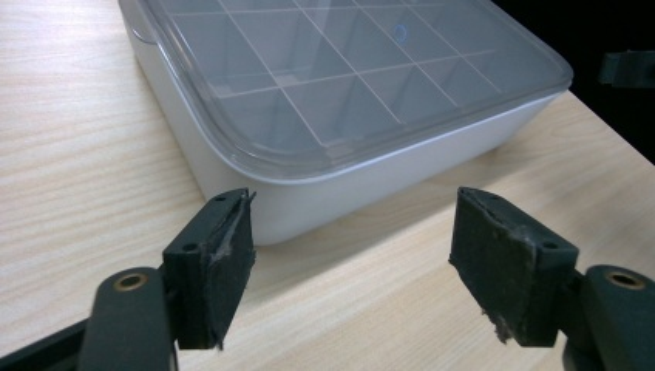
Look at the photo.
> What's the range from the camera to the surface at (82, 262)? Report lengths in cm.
The surface at (82, 262) sits about 17.1 centimeters away.
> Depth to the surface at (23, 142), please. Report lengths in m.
0.197 meters, roughly.
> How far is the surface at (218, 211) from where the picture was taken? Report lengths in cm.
I'd estimate 8.4 centimeters.
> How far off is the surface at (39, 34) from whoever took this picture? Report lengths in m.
Looks like 0.245 meters.
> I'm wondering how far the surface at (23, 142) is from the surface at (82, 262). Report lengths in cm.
I get 8.8 centimeters.
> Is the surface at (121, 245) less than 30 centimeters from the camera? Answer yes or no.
Yes
